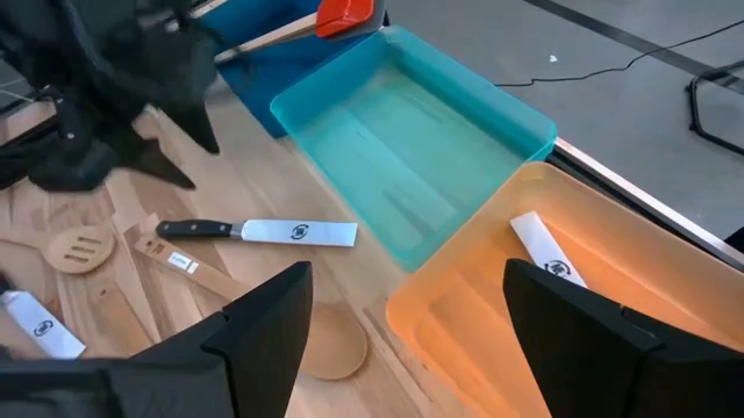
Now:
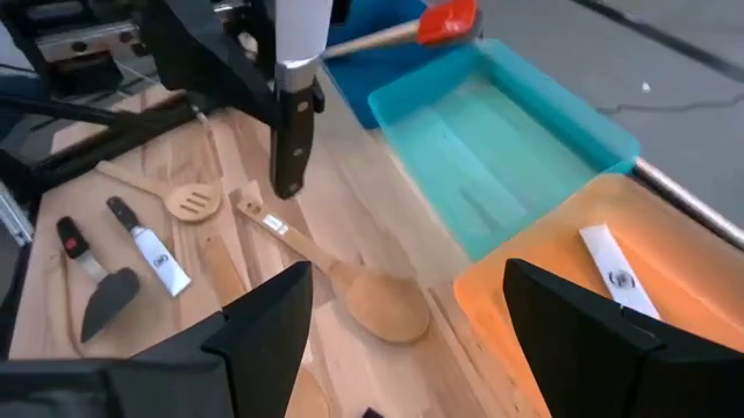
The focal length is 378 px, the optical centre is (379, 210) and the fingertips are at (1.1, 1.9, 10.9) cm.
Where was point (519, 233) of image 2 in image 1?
[455, 234]
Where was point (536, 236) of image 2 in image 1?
[470, 234]
